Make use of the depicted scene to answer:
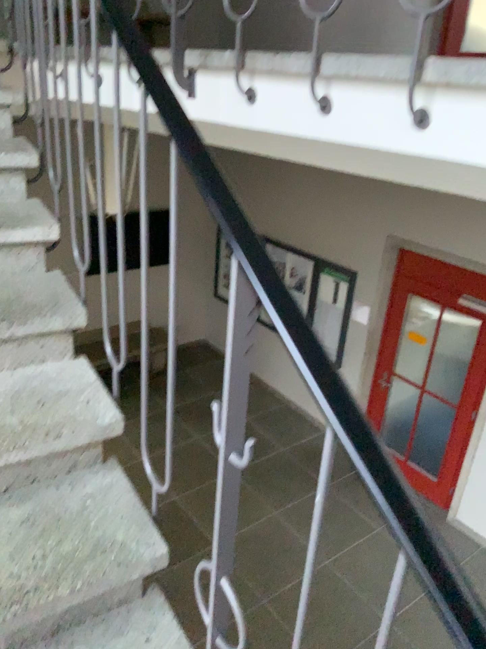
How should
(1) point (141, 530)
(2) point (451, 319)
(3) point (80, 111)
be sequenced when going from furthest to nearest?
(2) point (451, 319), (3) point (80, 111), (1) point (141, 530)

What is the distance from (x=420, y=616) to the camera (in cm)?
389

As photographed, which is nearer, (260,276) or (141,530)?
(260,276)

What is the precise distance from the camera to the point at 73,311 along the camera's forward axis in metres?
1.53

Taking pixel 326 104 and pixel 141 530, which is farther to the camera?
pixel 326 104

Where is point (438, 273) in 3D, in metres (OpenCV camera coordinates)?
(1.74, -0.45, 4.82)

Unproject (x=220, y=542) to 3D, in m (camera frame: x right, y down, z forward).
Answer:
(-0.04, 0.42, 1.05)

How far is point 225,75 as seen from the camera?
1.64 meters

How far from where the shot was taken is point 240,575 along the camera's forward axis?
4.32 meters

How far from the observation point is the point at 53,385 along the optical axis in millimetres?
1426

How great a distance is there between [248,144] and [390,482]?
1386 millimetres

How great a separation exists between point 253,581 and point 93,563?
3.46 m

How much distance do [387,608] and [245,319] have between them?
0.43 meters

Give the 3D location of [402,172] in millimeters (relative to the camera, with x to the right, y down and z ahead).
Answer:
(429, -408, 1445)

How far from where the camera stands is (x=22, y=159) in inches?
70.1

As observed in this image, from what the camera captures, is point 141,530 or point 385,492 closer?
point 385,492

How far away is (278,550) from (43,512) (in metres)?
3.79

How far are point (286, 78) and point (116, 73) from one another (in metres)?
0.73

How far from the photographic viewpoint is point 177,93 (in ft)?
5.88

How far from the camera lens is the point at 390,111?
1.29 metres

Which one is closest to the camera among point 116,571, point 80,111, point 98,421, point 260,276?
point 260,276

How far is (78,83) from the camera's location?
1.65 m

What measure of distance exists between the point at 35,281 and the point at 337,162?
965mm
